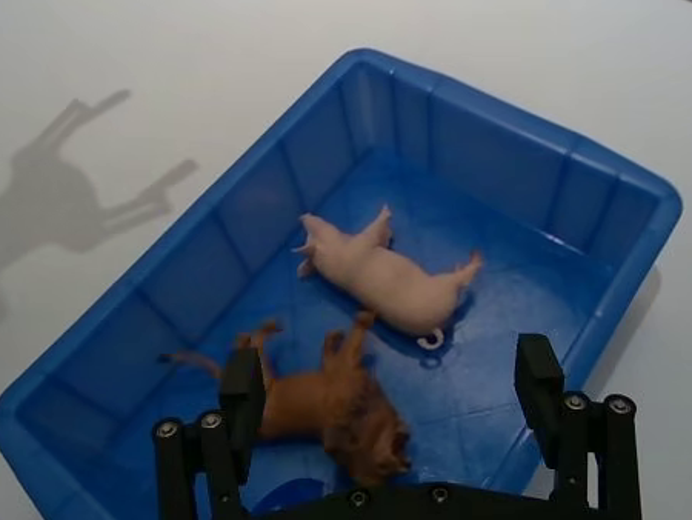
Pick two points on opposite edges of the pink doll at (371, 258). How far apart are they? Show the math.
Real size ≈ 9.3 cm
Endpoints: (304, 226), (460, 302)
Apparent size = √((460 - 304)² + (302 - 226)²) = 174 px
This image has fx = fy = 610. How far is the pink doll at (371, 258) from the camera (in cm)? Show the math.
Depth = focal length × real size / apparent size = 610 × 9.3 / 174 = 32.6 cm
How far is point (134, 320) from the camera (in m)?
0.263
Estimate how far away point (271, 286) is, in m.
0.323
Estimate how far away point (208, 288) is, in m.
0.296
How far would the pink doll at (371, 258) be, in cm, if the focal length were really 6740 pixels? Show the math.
Depth = focal length × real size / apparent size = 6740 × 9.3 / 174 = 360.2 cm
